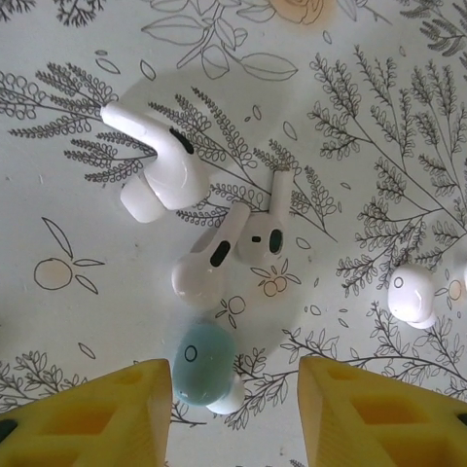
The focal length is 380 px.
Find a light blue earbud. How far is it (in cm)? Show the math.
Location: (202, 365)
Opposite edges: (208, 323), (208, 407)
Size in pixels = 407 − 323 = 84 px
Real size ≈ 2.2 cm
Depth = focal length × real size / size in pixels = 380 × 2.2 / 84 = 10.0 cm
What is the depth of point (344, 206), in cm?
13.5
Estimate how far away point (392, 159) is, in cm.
14.5
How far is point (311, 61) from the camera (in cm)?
12.6
